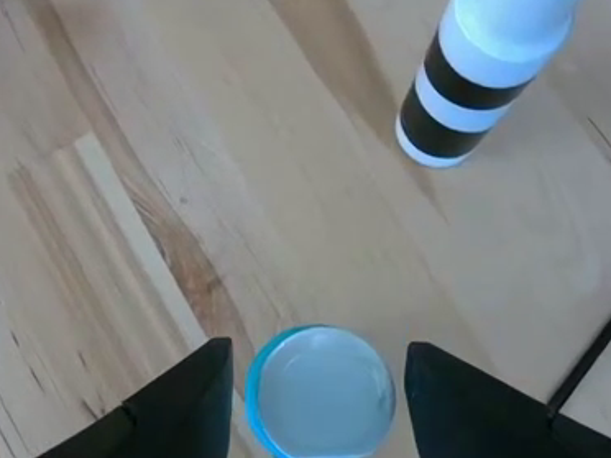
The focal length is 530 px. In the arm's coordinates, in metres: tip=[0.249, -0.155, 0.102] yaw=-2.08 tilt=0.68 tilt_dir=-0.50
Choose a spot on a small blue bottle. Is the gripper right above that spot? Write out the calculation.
Small blue bottle: at (319, 394)
Going straight down, the gripper lands at: (324, 374)
Offset right in the picture ≈ -0.002 m
Offset up in the picture ≈ -0.005 m
Picture right, in the arm's axes = (cos(yaw), sin(yaw)) = (cos(-2.08), sin(-2.08)) = (-0.487, -0.873)
Picture up, in the arm's axes = (-sin(yaw), cos(yaw)) = (0.873, -0.487)
Move = offset right × picture right + offset up × picture up = -0.002 × (-0.487, -0.873) + (-0.005) × (0.873, -0.487) = (-0.003, 0.004) m
Target = tip + move = (0.249, -0.155) + (-0.003, 0.004) = (0.246, -0.151) m
Length of the move = √((-0.003)² + 0.004²) = 0.005 m
Lined up (within 0.02 m)? 0.005 < 0.02, so yes
